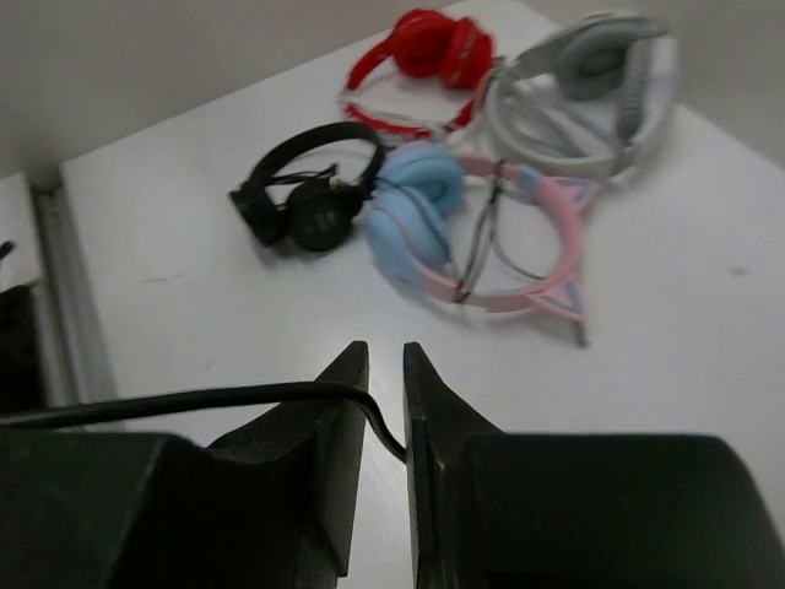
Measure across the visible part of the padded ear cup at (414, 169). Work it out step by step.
Real size: about 8.0 cm
Opposite edges: (388, 158), (462, 190)
Size in the image = sqrt((462 - 388)^2 + (190 - 158)^2) = 81 px
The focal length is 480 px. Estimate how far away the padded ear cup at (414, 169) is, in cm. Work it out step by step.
Distance = focal length * real size / size in the image = 480 * 8.0 / 81 = 47.4 cm
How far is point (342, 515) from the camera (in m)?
0.095
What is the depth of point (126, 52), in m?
0.557
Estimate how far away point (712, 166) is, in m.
0.518
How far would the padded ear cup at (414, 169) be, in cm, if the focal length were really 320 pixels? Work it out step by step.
Distance = focal length * real size / size in the image = 320 * 8.0 / 81 = 31.6 cm
